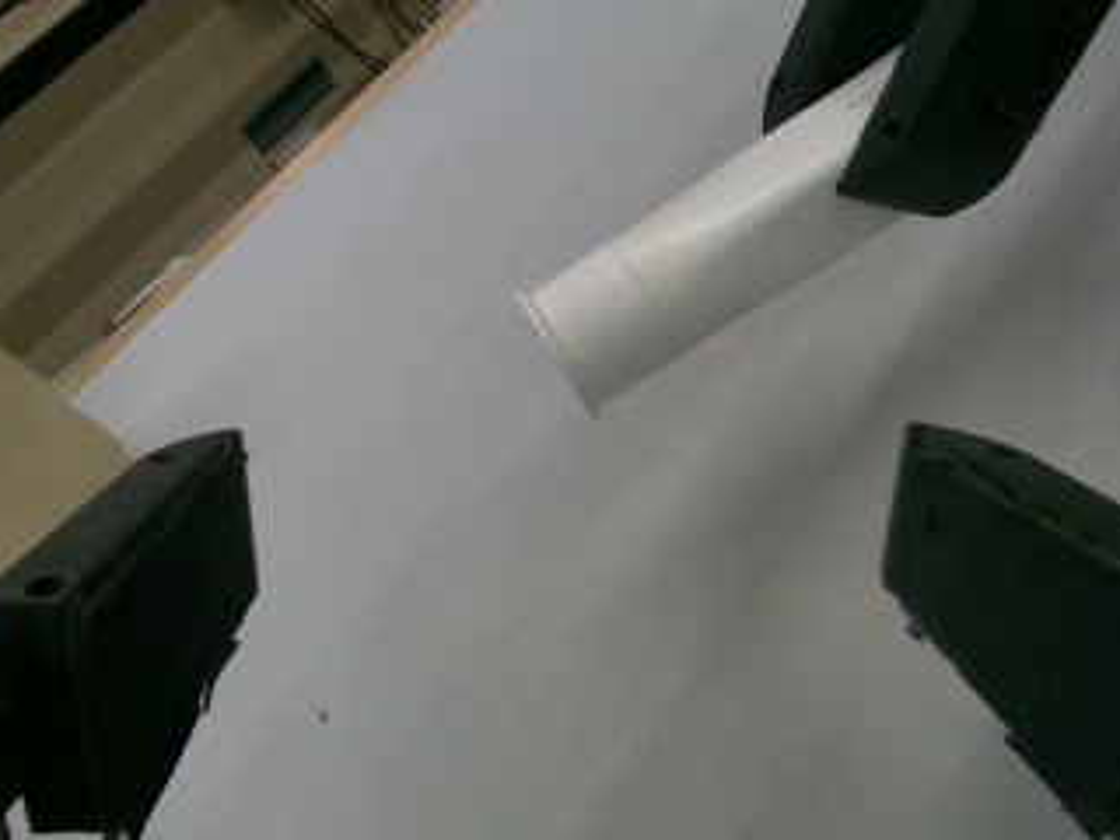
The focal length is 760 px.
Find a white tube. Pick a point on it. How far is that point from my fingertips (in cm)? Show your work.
Where the fingertips would meet: at (552, 470), depth ≈ 11.4 cm
White tube: at (761, 225), depth ≈ 12.4 cm
Forward = object depth - fingertip depth = 12.4 - 11.4 = 1.0 cm
Right of the fingertips ≈ 3.5 cm
Down from the fingertips ≈ -3.9 cm
Straight-line distance = sqrt(forward^2 + right^2 + down^2) = sqrt(1.0^2 + 3.5^2 + (-3.9)^2) = 5.3 cm
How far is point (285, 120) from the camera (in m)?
1.444
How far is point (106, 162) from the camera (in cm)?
127.1
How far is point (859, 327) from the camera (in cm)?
17.8
